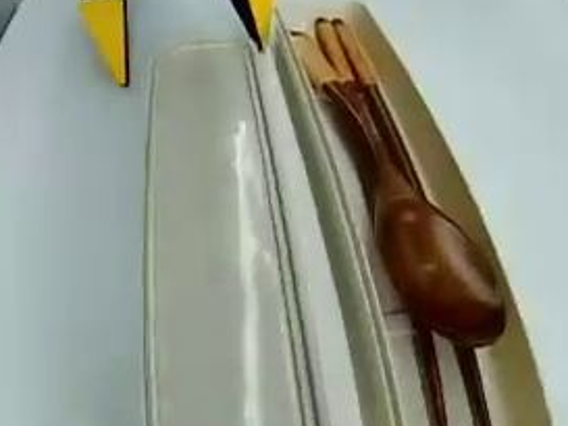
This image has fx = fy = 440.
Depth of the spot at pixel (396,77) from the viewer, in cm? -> 19.8 centimeters
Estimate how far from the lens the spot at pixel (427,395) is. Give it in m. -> 0.128 meters
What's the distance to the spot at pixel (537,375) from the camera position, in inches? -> 4.5 inches
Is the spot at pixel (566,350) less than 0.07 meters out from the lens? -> no
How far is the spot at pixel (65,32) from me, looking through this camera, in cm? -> 24.4 centimeters
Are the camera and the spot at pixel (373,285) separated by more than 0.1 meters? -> yes
